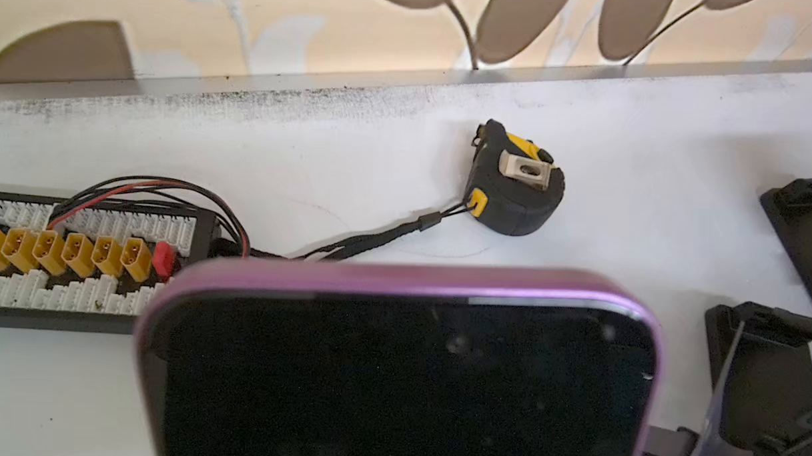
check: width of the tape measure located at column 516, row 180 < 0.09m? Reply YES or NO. YES
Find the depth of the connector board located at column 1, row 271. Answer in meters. 0.232
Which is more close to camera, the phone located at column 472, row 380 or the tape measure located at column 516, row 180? phone
